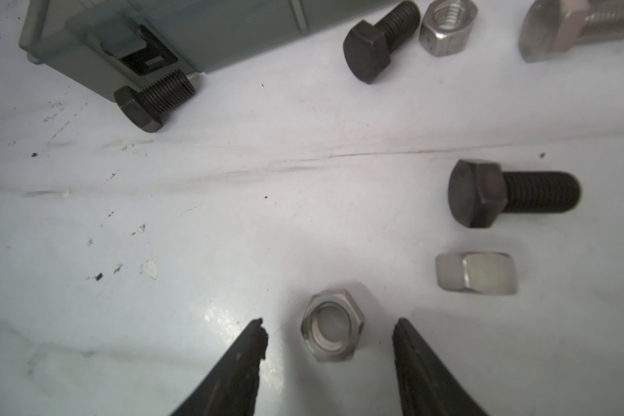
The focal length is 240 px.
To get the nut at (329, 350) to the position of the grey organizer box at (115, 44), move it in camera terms 0.116 meters to the left, 0.135 meters up and 0.034 meters forward.
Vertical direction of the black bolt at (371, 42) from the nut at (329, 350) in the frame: up
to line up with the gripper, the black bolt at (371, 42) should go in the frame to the left.
